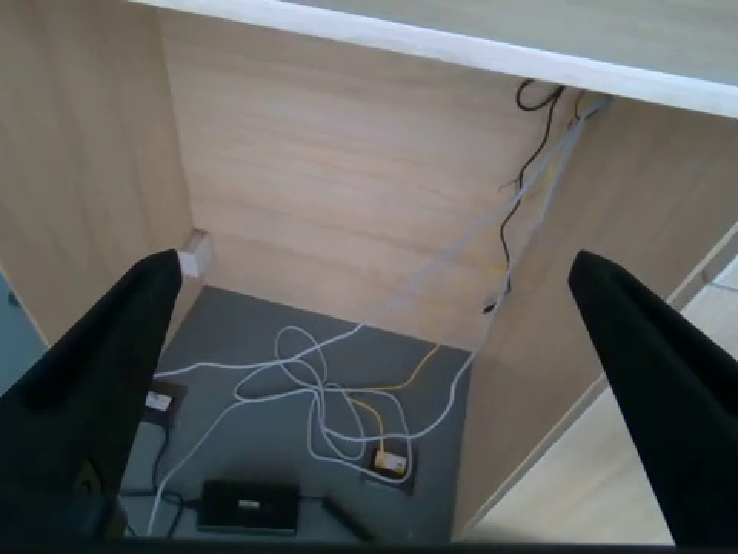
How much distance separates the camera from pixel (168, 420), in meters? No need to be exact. About 1.12 m from the camera.
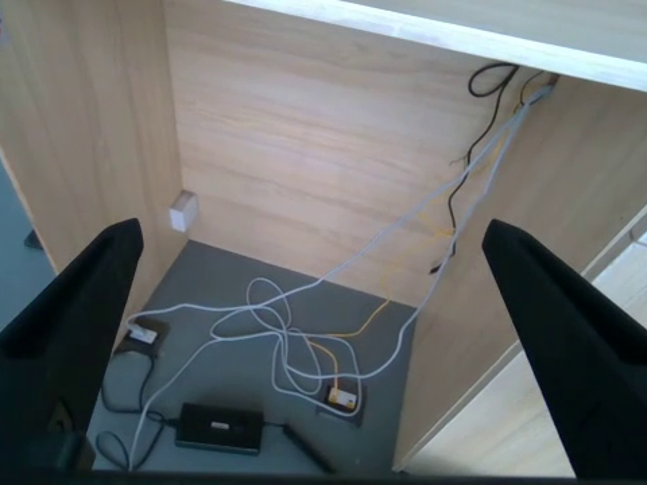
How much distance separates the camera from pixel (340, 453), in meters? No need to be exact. About 1.06 m from the camera.
